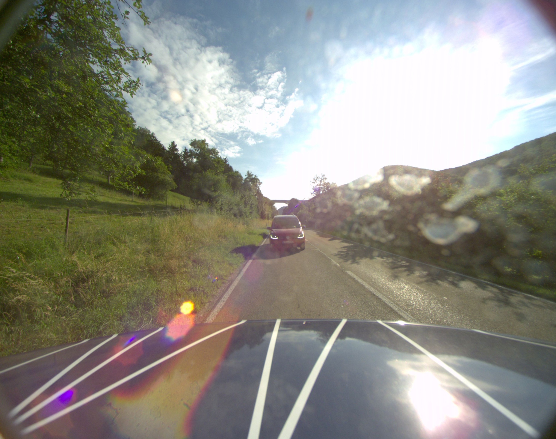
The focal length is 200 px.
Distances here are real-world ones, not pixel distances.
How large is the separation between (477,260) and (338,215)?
19266 millimetres

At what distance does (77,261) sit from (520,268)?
44.3ft

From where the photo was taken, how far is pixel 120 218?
12.4 meters

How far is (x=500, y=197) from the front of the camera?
30.8 feet

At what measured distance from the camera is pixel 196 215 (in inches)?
620

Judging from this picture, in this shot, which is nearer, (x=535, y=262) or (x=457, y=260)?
(x=535, y=262)

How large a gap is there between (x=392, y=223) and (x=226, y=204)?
54.6 ft

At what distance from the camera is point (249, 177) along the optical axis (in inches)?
1409

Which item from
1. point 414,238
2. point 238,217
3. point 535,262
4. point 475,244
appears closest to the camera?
point 535,262

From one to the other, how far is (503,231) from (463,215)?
285 cm

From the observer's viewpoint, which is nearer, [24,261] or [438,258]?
[24,261]

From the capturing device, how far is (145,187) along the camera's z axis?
34830 mm

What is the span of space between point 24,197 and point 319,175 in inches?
1799

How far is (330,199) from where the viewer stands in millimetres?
49404

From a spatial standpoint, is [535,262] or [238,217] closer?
[535,262]

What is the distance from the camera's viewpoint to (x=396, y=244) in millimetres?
15301

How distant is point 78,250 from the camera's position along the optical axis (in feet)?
18.9

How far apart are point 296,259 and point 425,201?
8.29 metres

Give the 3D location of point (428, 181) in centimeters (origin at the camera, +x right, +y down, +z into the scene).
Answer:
(956, -260, 1248)

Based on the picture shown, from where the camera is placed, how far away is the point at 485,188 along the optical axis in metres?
10.3

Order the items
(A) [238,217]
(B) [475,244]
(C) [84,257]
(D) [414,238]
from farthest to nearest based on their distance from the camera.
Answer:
(A) [238,217], (D) [414,238], (B) [475,244], (C) [84,257]

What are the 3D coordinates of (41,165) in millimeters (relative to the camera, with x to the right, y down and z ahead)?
(-4050, -957, 3321)

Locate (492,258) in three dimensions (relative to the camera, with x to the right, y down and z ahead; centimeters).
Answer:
(920, 160, 841)
